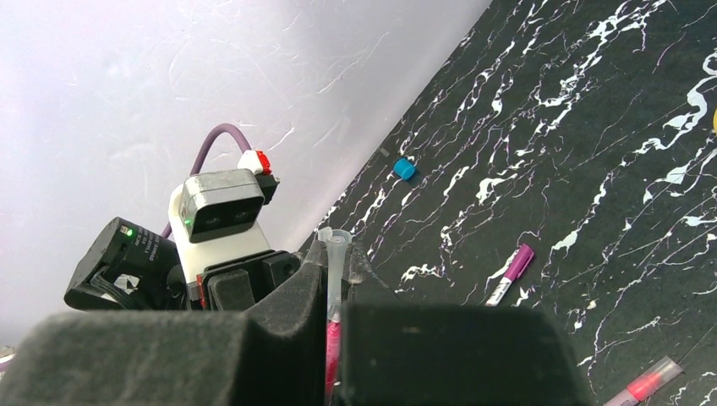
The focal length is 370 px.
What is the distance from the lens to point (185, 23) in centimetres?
50.6

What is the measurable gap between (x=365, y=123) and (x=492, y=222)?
13.14 inches

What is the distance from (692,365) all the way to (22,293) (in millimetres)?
822

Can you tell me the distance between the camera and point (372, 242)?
56.9 centimetres

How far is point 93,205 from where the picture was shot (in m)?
0.552

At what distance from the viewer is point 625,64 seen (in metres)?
0.424

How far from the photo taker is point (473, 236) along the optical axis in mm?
452

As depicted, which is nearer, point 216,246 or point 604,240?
point 216,246

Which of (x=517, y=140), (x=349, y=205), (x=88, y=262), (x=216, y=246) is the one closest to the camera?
(x=216, y=246)

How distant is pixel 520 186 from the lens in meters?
0.441

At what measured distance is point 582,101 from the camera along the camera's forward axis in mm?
437

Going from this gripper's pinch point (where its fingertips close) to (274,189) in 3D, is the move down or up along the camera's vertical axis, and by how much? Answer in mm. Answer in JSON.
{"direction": "up", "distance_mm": 29}

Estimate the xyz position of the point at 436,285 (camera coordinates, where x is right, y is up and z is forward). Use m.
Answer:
(0.096, -0.097, 0.455)

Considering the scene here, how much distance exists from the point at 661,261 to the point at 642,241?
0.077 feet

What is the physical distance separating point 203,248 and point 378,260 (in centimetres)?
34.2

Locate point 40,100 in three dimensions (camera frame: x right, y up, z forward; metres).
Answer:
(-0.417, 0.140, 0.475)

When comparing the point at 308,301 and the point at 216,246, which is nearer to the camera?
the point at 308,301

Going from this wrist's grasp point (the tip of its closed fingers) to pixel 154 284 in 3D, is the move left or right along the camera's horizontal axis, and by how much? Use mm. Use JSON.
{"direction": "left", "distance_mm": 140}

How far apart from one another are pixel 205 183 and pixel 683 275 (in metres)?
0.373

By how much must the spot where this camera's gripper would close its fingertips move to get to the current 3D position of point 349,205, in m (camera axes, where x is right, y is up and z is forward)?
(-0.009, 0.019, 0.505)

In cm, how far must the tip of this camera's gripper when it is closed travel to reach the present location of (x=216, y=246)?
12.1

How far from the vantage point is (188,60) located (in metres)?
0.527

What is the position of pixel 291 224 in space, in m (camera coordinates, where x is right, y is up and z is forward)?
(-0.130, -0.034, 0.706)

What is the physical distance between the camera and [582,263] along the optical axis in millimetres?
355

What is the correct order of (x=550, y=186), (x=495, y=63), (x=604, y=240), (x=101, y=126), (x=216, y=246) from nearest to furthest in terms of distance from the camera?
(x=216, y=246)
(x=604, y=240)
(x=550, y=186)
(x=101, y=126)
(x=495, y=63)

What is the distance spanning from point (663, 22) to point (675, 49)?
0.158ft

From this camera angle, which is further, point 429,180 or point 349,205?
point 349,205
